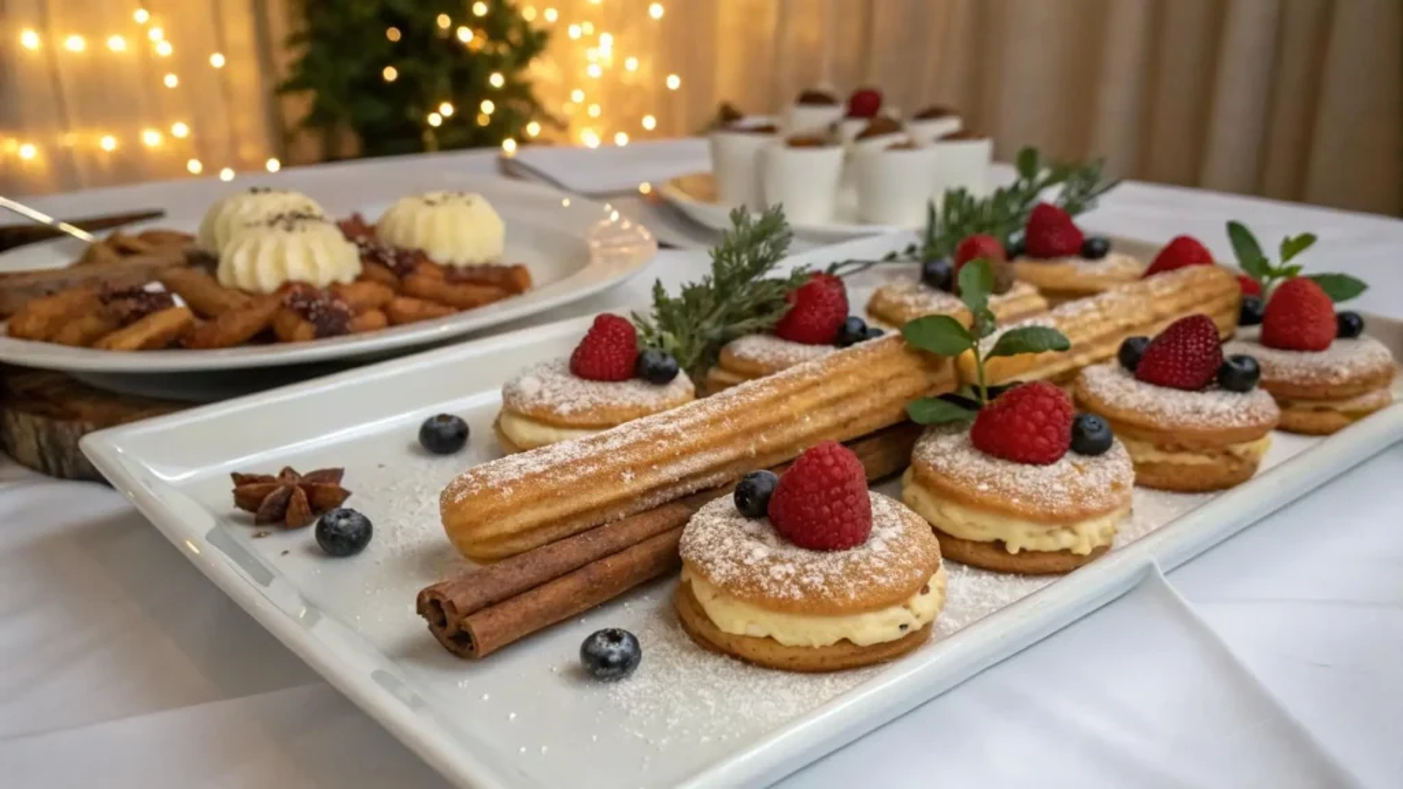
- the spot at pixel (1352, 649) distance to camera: 37.3 cm.
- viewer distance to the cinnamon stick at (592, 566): 38.4 cm.
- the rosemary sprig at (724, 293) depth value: 50.5 cm.
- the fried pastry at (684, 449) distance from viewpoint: 41.8 cm.
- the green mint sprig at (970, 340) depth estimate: 44.6 cm.
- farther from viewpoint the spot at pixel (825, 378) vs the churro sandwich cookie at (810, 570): The spot at pixel (825, 378).
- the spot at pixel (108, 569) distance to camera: 41.1 cm.
